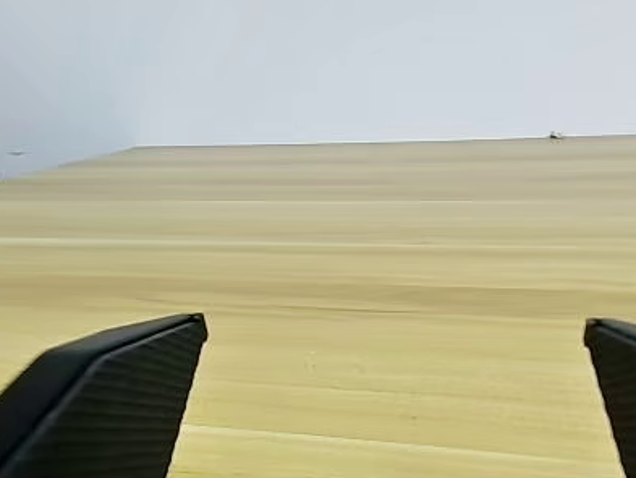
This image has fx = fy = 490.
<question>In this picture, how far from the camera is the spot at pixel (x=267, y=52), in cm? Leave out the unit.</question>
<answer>71.2</answer>
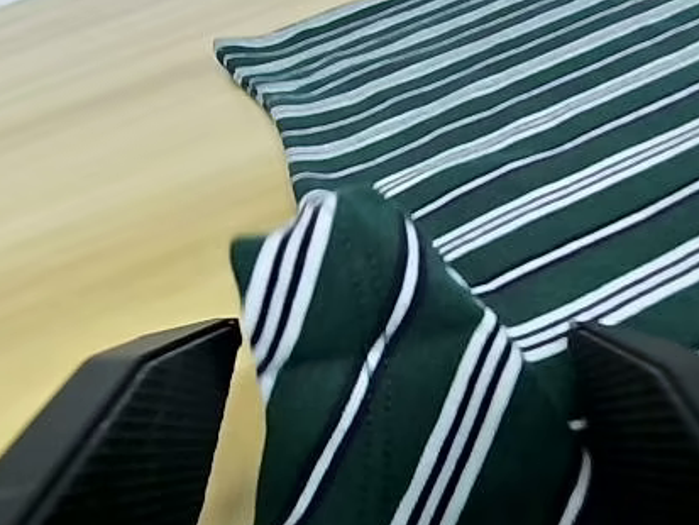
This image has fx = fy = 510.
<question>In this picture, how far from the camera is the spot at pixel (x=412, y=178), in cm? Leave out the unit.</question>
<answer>15.9</answer>
